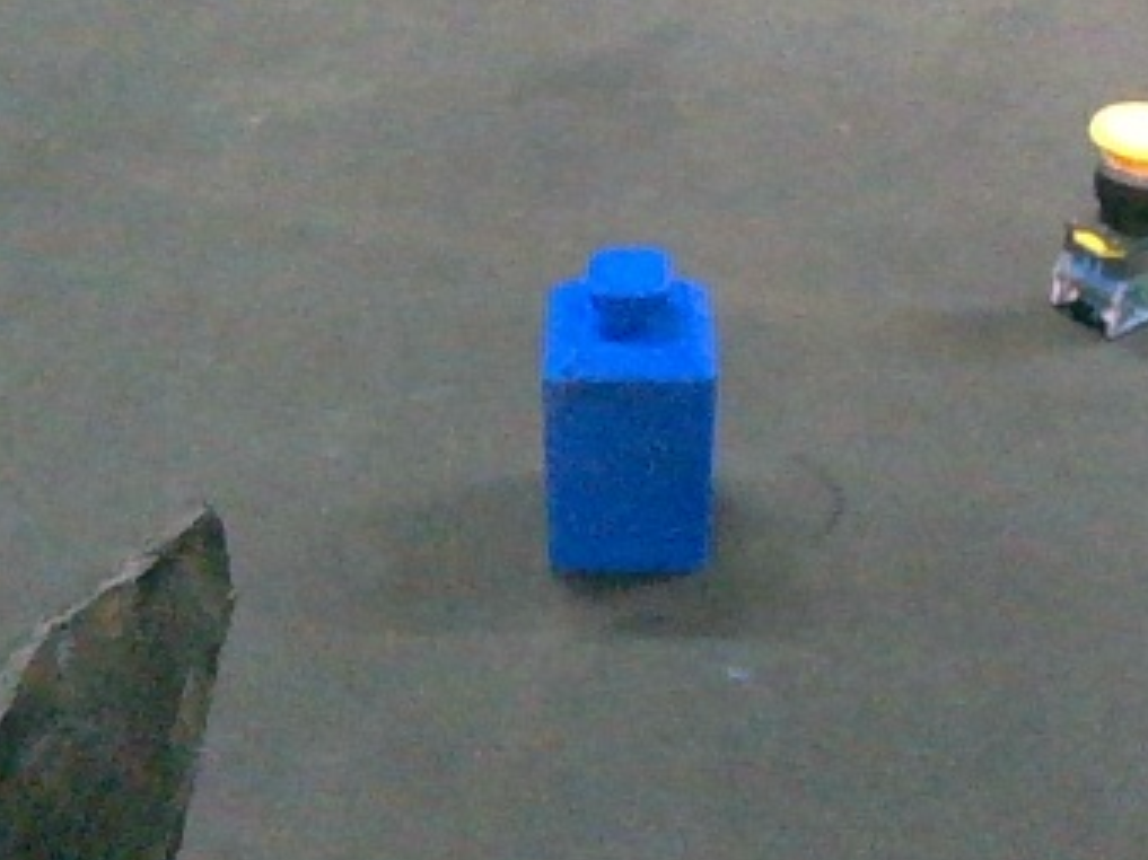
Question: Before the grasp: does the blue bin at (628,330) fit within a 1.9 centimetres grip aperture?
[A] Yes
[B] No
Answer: [B] No

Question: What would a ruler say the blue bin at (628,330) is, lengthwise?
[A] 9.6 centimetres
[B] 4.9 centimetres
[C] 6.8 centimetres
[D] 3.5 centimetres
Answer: [A] 9.6 centimetres

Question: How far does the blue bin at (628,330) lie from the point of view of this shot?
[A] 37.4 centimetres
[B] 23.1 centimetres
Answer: [A] 37.4 centimetres

